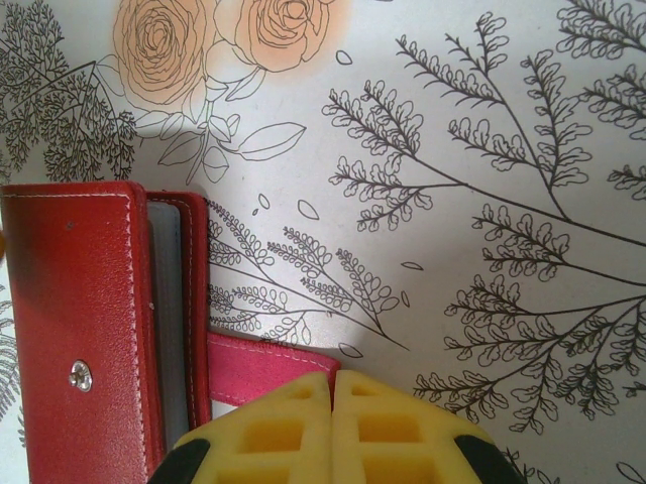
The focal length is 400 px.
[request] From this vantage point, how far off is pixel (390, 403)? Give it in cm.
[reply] 7 centimetres
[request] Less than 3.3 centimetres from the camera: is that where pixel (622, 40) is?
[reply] Nope
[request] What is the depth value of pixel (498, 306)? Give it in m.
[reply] 0.08 metres
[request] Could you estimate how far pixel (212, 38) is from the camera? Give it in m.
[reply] 0.11 metres
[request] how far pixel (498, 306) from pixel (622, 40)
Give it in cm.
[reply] 5 centimetres
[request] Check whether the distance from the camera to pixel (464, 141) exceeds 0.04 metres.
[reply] Yep
